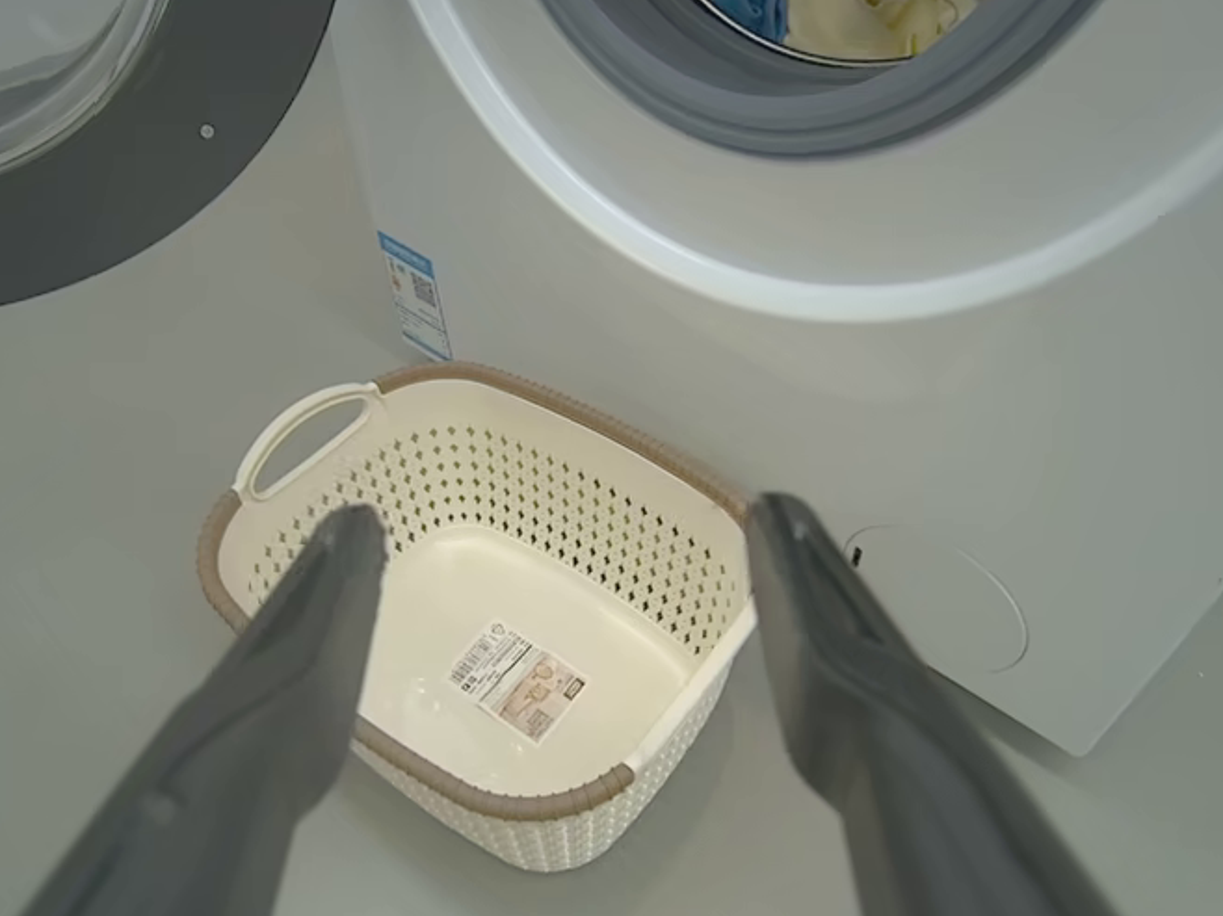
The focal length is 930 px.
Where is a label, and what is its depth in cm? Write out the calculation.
Position in the image: (508, 673)
Edge pixels: (471, 645), (563, 716)
Size in the image = √((563 - 471)² + (716 - 645)²) = 116 px
Actual size ≈ 7.6 cm
Depth = focal length · actual size / size in the image = 930 · 7.6 / 116 = 60.9 cm
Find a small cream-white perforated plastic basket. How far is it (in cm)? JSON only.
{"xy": [565, 589], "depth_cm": 63.5}
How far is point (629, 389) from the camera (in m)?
0.60
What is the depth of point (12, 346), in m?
0.88
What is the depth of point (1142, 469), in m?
0.38
